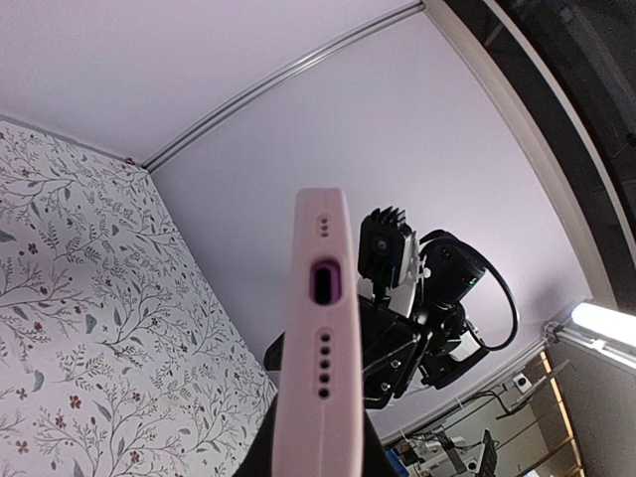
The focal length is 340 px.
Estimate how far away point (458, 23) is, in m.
2.19
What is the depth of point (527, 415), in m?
3.28
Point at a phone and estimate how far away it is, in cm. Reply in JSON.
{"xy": [321, 409], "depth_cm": 5.2}
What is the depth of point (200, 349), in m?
0.60
